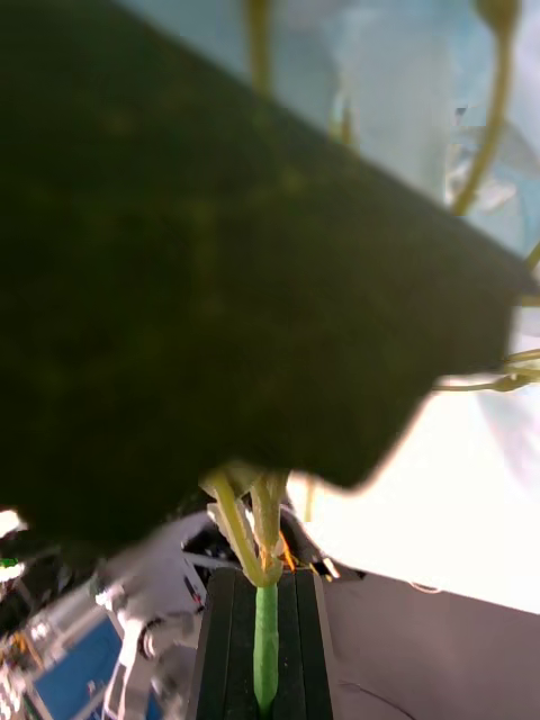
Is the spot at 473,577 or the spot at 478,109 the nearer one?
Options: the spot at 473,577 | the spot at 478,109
the spot at 478,109
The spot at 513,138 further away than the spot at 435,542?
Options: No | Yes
No
